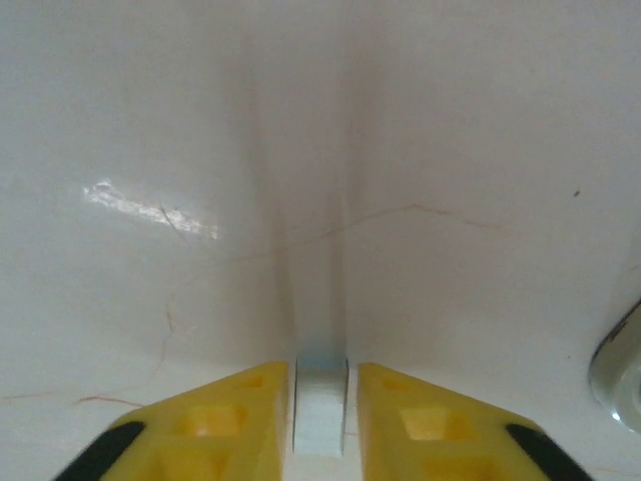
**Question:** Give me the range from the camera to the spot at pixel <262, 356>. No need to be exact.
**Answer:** approximately 0.10 m

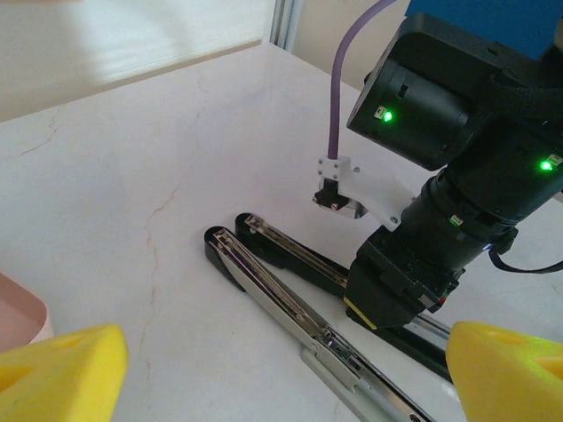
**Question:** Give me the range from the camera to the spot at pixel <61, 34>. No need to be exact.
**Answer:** approximately 0.43 m

